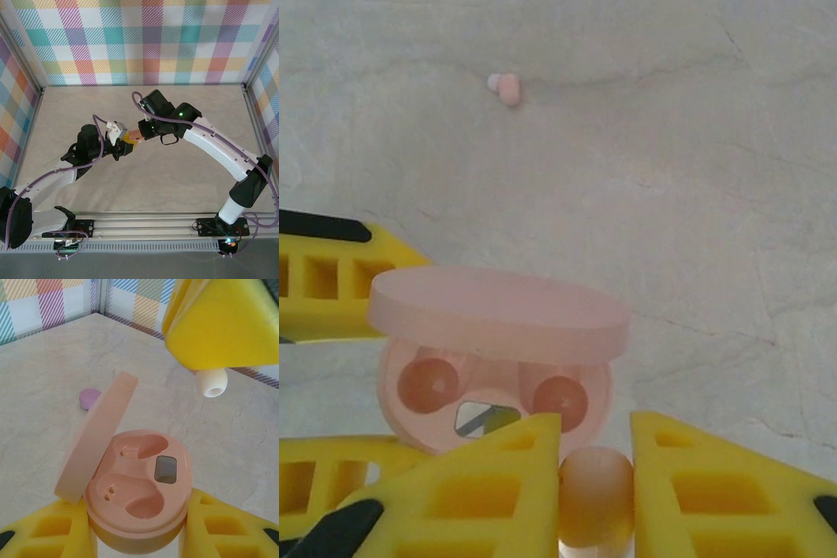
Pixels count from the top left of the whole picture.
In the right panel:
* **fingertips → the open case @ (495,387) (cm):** 4.7
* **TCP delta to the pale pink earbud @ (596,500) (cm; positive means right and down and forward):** +0.0, +0.1, -1.1
